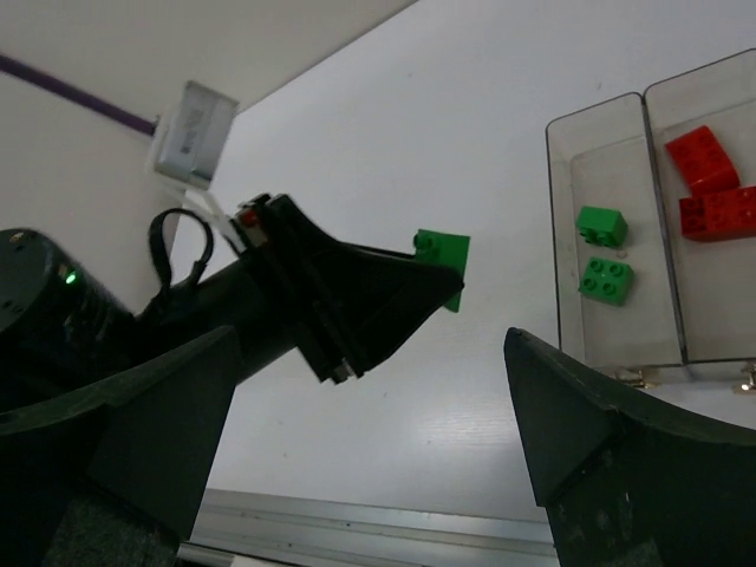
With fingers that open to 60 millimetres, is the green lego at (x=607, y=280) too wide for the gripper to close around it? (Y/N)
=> N
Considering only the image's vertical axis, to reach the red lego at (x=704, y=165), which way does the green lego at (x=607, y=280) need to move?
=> Up
